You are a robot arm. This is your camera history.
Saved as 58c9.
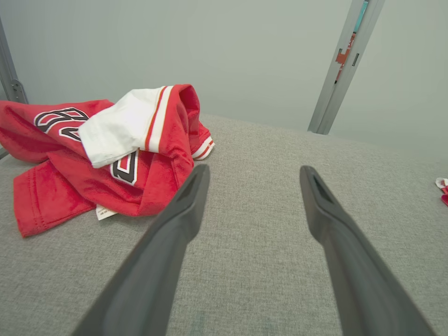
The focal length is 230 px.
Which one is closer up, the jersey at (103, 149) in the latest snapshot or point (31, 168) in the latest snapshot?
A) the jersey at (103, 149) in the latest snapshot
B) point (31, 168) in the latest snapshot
A) the jersey at (103, 149) in the latest snapshot
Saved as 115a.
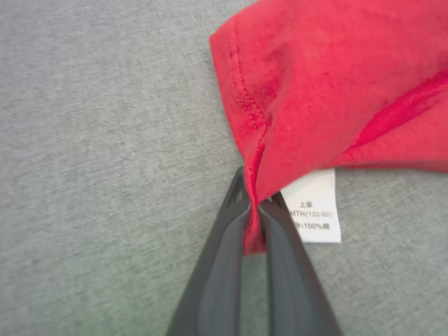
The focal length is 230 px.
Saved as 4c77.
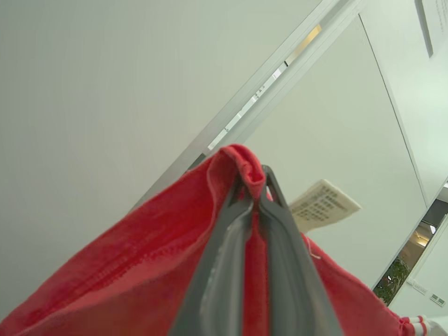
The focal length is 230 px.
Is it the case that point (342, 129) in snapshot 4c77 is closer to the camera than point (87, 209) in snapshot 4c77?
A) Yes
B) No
B) No
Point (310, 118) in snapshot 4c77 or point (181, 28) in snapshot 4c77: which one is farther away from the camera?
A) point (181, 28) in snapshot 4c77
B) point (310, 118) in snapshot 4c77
B) point (310, 118) in snapshot 4c77
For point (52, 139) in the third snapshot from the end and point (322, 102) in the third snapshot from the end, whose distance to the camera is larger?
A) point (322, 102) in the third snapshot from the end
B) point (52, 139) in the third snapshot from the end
A) point (322, 102) in the third snapshot from the end
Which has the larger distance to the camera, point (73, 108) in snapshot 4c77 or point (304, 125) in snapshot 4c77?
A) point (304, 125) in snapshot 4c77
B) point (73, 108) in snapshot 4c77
A) point (304, 125) in snapshot 4c77
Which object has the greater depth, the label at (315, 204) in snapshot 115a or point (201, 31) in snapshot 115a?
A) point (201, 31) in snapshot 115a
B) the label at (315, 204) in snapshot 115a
A) point (201, 31) in snapshot 115a
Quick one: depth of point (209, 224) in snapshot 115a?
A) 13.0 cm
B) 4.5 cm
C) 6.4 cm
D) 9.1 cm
D) 9.1 cm
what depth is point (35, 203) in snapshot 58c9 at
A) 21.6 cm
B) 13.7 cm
A) 21.6 cm
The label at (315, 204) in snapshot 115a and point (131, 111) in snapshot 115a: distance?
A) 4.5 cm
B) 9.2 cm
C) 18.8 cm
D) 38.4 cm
B) 9.2 cm
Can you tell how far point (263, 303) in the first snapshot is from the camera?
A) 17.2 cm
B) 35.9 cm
A) 17.2 cm
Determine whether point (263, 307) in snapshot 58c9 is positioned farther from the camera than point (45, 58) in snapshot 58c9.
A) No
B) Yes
A) No
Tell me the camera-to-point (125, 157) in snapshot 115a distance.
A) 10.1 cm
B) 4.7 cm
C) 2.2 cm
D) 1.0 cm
A) 10.1 cm
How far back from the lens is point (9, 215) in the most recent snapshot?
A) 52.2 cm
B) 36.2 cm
B) 36.2 cm
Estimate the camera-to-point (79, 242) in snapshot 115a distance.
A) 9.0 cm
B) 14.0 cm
A) 9.0 cm
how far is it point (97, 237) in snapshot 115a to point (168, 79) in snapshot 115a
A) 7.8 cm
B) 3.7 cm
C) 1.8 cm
A) 7.8 cm
